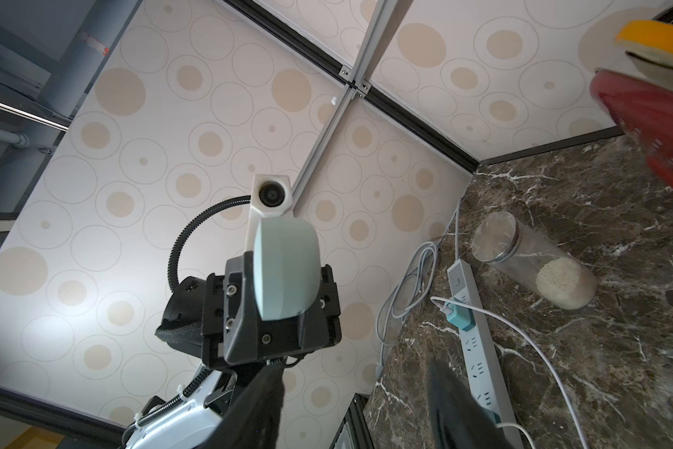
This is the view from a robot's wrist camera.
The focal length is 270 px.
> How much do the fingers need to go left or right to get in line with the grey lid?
Right 18.2 cm
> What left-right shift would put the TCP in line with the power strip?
Right 20.0 cm
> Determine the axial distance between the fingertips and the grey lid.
24.5 cm
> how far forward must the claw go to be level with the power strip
22.4 cm
